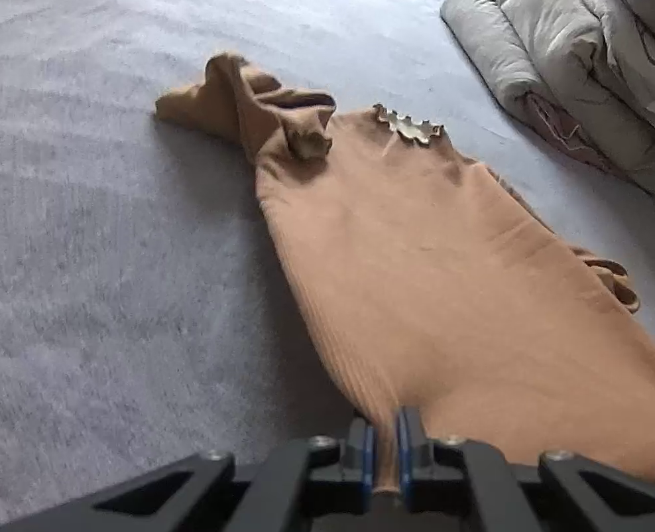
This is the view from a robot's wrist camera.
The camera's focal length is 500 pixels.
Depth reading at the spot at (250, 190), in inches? 15.8 inches.
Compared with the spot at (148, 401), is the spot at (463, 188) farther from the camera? Yep.
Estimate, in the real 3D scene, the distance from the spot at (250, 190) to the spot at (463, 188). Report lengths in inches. 8.7 inches.
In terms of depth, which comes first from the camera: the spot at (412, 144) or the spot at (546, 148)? The spot at (412, 144).
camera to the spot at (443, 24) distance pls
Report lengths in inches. 42.6 inches.
